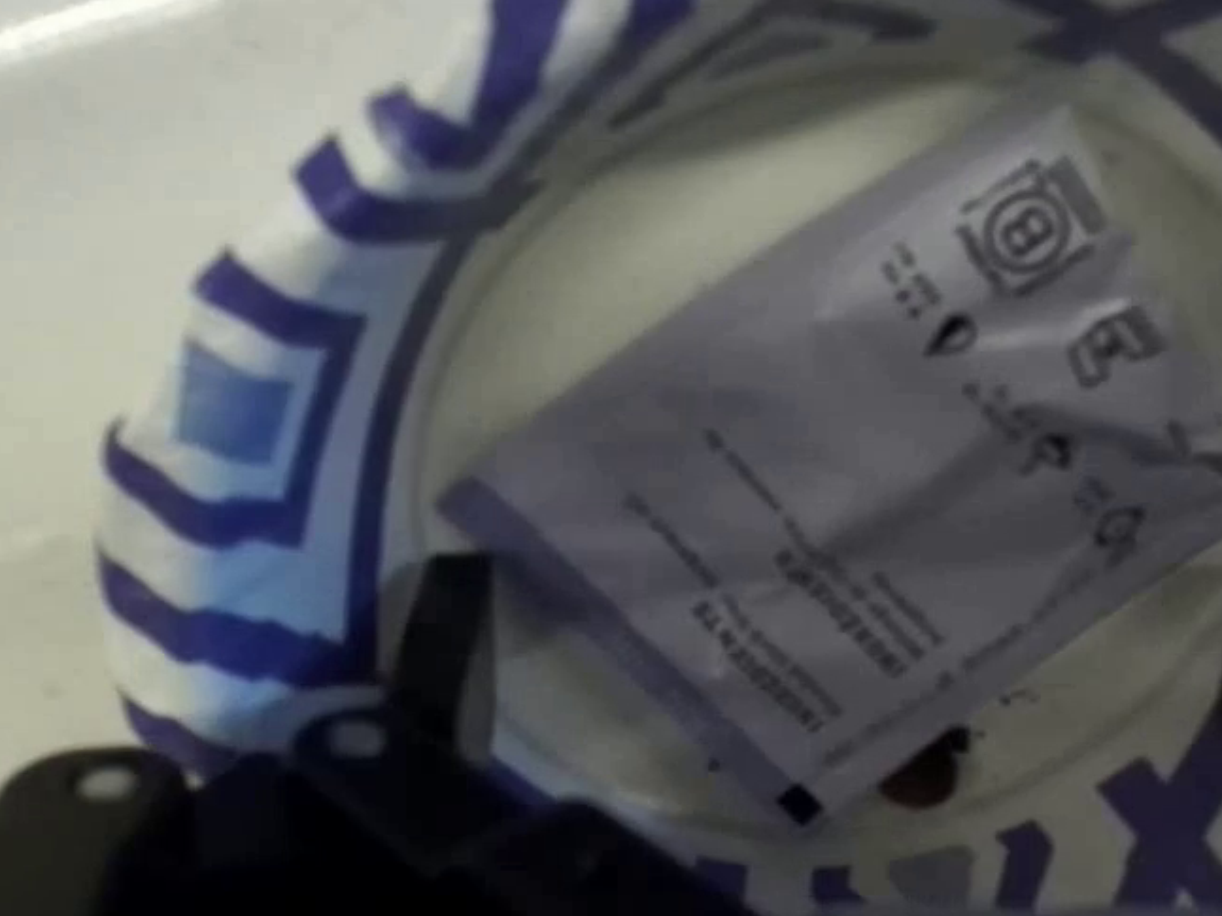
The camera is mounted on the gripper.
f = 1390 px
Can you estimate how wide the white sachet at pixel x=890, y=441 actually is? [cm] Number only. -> 7.0
